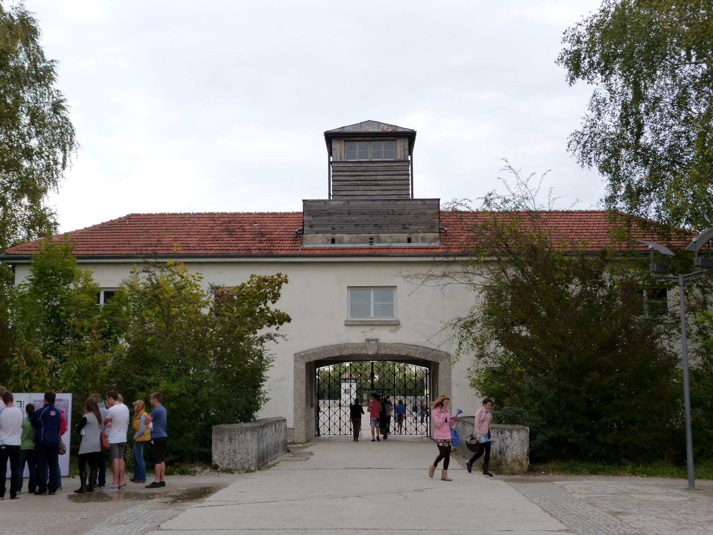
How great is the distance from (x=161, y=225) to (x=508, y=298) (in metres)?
13.4

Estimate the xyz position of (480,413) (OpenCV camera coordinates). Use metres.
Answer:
(2.34, 2.76, 13.41)

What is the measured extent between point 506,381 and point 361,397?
15399 millimetres

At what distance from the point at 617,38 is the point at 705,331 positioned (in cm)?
750

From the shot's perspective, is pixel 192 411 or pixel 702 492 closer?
pixel 702 492

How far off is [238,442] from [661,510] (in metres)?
7.75

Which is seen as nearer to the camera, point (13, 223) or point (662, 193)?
point (662, 193)

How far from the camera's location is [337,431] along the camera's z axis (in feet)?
110

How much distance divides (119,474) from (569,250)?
15.2 metres

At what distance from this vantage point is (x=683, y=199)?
51.5 feet

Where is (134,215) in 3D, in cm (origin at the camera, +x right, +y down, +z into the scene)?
(-827, -195, 2639)

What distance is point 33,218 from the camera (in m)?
22.3

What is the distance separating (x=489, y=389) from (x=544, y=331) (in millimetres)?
2971

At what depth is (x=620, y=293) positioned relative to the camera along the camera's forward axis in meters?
15.3

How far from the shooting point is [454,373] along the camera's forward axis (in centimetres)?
2220

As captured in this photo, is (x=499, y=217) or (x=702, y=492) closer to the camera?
(x=702, y=492)

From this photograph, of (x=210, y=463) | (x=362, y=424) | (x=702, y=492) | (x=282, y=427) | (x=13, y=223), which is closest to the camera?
(x=702, y=492)

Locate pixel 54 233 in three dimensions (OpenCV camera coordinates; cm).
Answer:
(-984, -111, 2310)

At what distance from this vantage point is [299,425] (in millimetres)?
22124

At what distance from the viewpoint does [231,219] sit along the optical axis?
25576mm

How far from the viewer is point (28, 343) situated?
1500cm

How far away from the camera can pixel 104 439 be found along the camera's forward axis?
1162 cm

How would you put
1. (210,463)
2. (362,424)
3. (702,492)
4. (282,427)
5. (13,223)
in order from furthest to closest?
(362,424), (13,223), (282,427), (210,463), (702,492)
